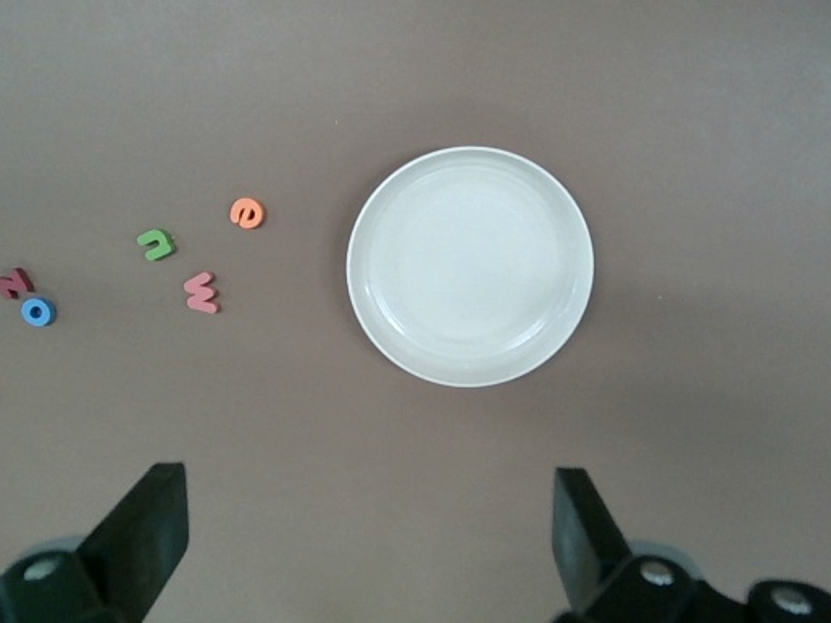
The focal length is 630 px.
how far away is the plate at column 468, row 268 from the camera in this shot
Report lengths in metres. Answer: Its depth is about 0.523 metres.
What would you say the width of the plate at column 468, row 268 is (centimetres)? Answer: Just about 19.8 centimetres.
